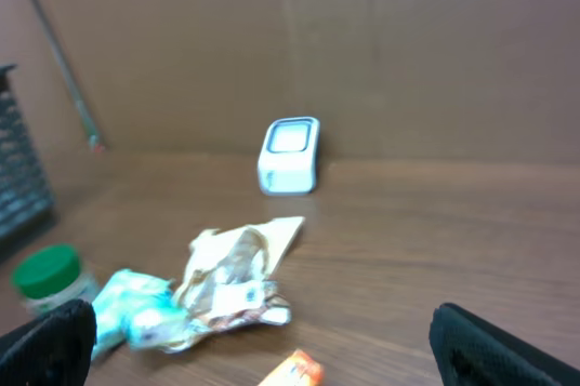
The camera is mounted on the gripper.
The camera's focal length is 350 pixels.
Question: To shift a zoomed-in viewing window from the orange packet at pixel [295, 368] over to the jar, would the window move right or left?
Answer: Left

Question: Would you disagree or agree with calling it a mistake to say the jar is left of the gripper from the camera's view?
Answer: Disagree

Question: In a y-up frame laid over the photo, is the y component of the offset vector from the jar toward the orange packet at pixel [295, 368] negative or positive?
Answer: Negative

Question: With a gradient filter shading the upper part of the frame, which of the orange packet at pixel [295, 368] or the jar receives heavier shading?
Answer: The jar

